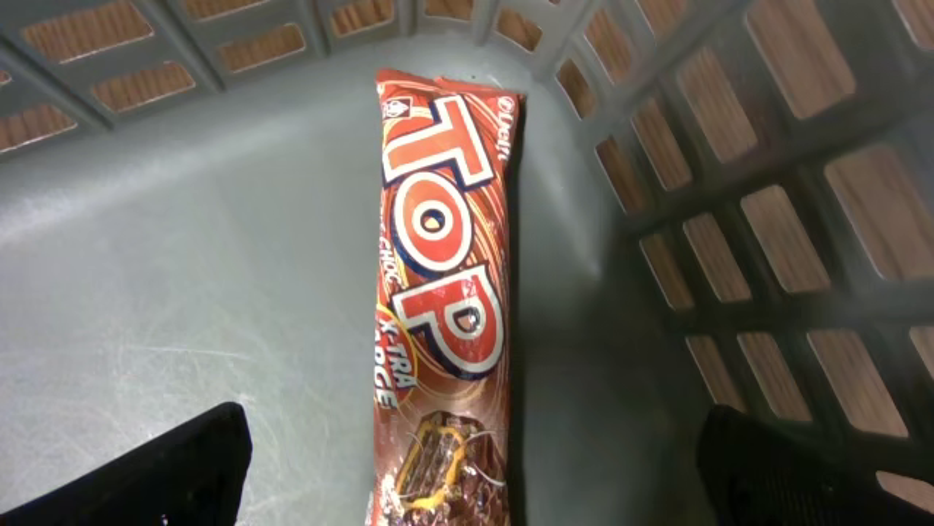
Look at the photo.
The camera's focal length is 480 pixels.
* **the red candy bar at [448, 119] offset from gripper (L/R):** Left 7 mm.
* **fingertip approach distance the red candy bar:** 94 mm.
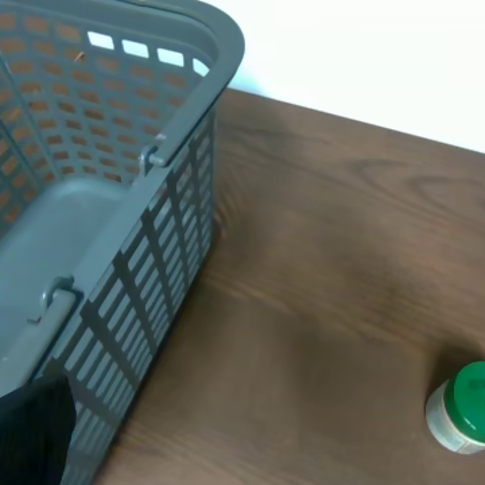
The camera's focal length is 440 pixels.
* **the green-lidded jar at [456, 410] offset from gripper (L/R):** Right 152 mm.
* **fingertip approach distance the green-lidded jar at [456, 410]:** 202 mm.
